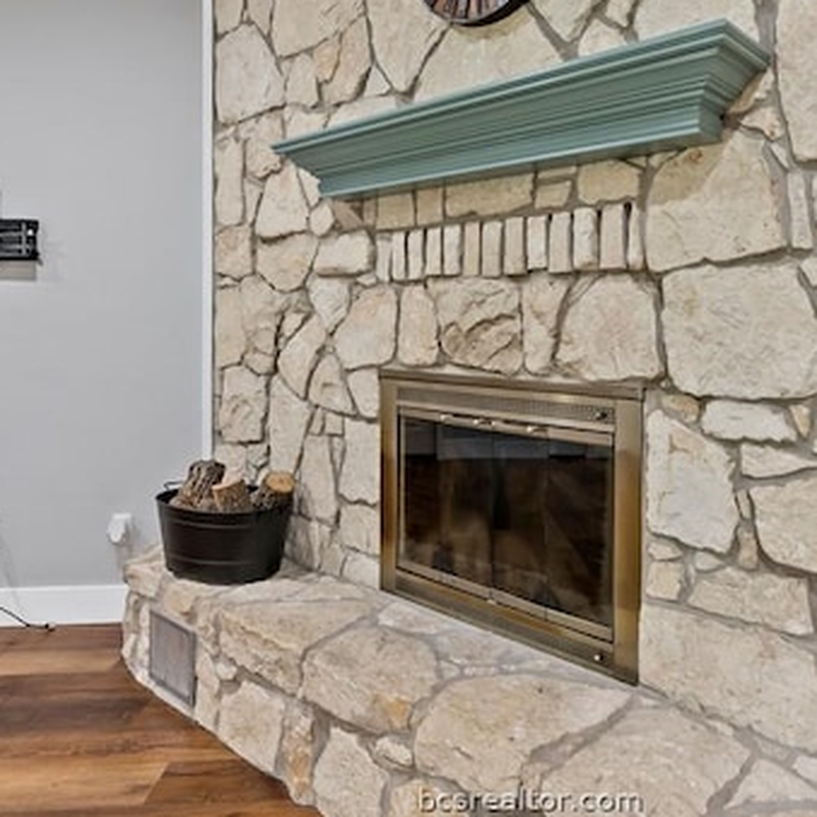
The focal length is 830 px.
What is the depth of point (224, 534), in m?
2.313
